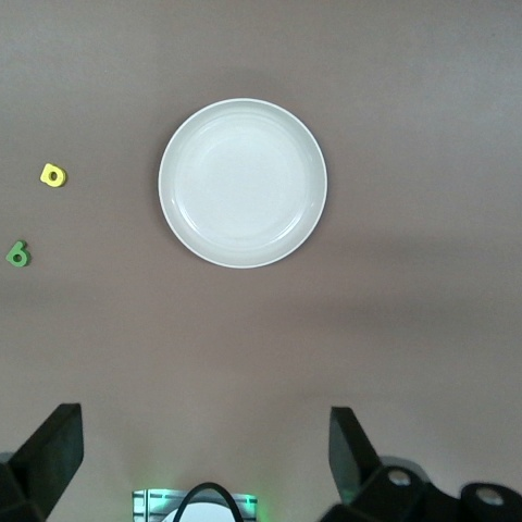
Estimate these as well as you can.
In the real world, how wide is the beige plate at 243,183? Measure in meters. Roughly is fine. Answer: approximately 0.20 meters
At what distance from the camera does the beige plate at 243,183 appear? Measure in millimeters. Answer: approximately 514 millimeters
